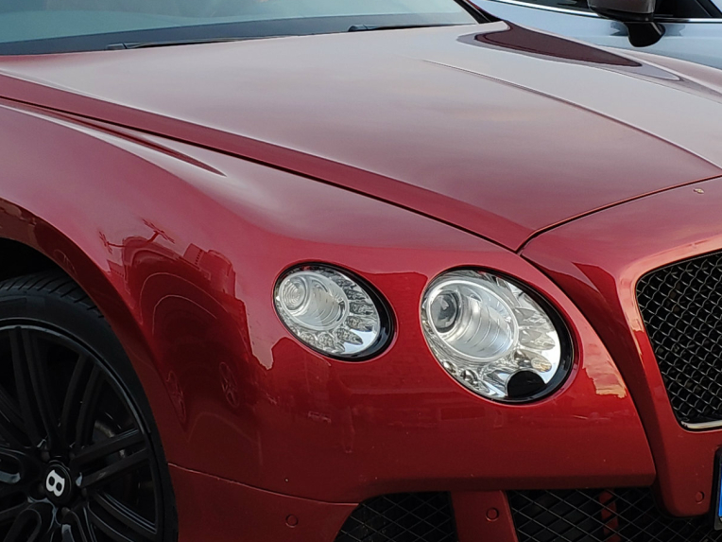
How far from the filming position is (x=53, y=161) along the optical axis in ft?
9.73

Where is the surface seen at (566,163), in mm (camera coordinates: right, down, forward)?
(340, -179, 2904)

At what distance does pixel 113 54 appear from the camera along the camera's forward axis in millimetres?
3461

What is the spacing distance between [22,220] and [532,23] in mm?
3371

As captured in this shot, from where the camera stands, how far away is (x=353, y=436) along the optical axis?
258 cm

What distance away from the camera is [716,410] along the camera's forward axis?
277cm

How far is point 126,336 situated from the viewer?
2.75 metres

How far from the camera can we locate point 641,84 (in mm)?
3492

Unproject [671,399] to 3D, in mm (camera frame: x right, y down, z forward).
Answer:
(478, 197, 2711)

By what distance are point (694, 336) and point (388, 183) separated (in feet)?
1.75

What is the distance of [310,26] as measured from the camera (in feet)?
12.5

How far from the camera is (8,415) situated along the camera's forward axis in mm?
3012

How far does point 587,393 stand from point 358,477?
36 centimetres

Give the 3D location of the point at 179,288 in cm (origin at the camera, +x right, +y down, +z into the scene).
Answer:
(-28, 3, 267)

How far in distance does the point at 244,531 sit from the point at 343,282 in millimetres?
409

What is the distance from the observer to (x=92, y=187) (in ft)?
9.42

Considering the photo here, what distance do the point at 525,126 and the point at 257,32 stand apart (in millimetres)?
843

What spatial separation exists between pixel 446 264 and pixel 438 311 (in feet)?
0.24
